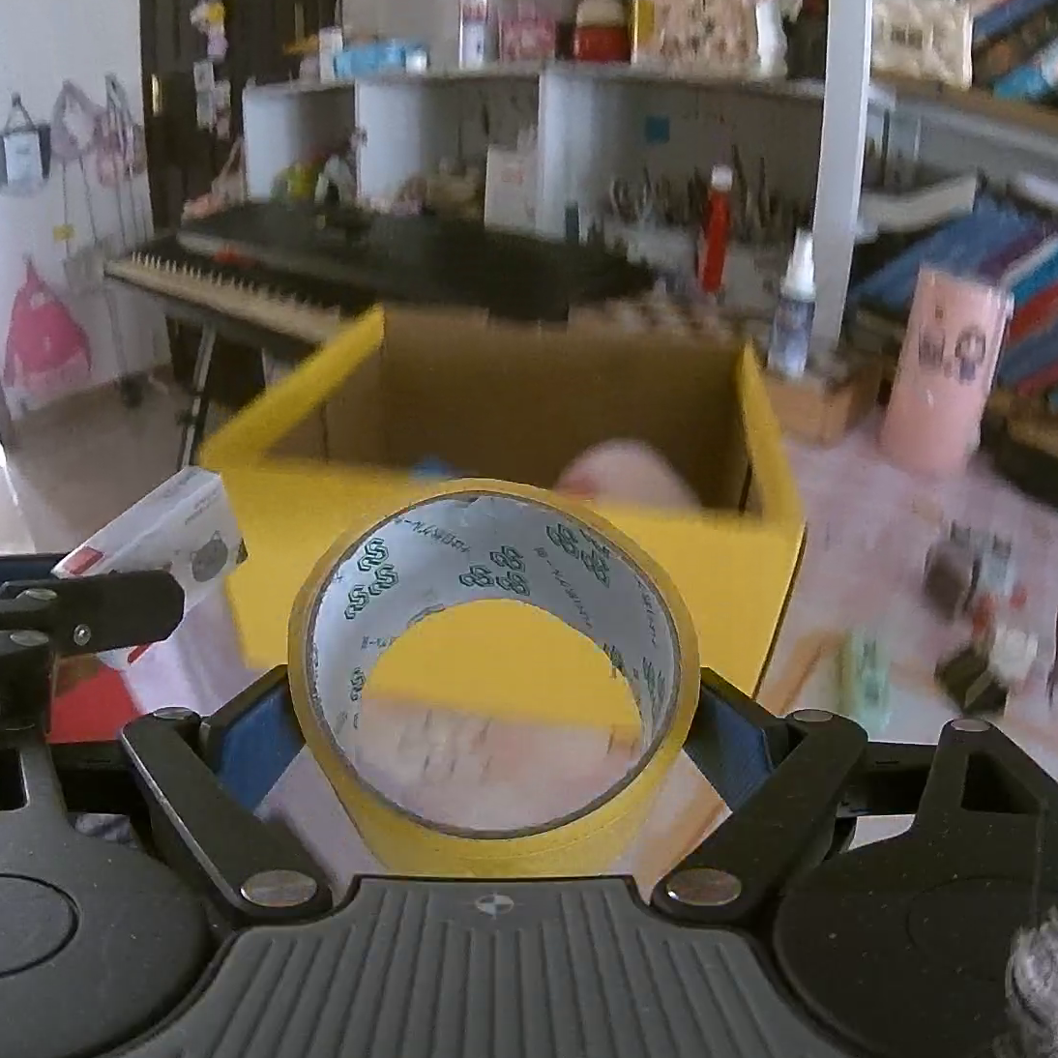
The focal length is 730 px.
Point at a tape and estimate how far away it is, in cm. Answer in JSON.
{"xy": [476, 542], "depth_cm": 15.5}
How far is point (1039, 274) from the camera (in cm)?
52.5
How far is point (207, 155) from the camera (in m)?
1.849
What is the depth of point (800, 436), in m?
0.552
